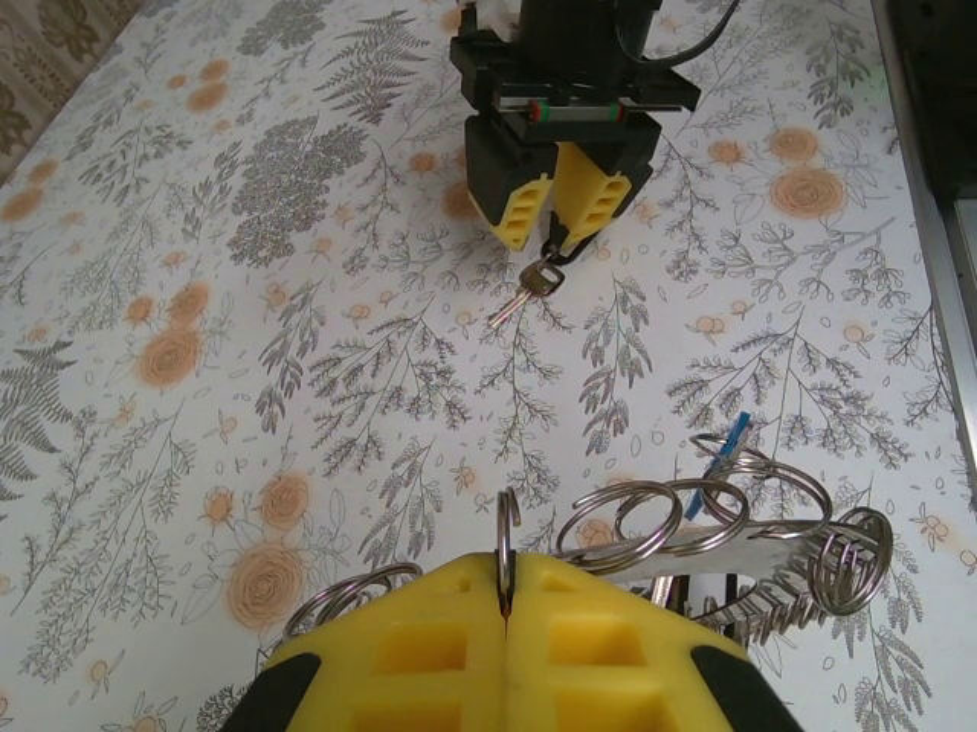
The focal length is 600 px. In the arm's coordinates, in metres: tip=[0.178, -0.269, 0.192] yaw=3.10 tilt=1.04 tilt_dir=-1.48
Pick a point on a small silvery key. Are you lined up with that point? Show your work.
Small silvery key: pixel (541, 278)
Spot straight below the gripper: (601, 682)
Error right in the image ≈ -0.012 m
Error up in the image ≈ 0.209 m
Image right, in the arm's axes = (cos(yaw), sin(yaw)) = (cos(3.10), sin(3.10)) = (-0.999, 0.042)
Image up, in the arm's axes = (-sin(yaw), cos(yaw)) = (-0.042, -0.999)
Move = error right × image right + error up × image up = -0.012 × (-0.999, 0.042) + 0.209 × (-0.042, -0.999) = (0.003, -0.209) m
New position = tip + move = (0.178, -0.269) + (0.003, -0.209) = (0.181, -0.478) m
Distance to move = √(0.003² + (-0.209)²) = 0.209 m
Lined up (within 0.02 m)? 0.209 ≥ 0.02, so no
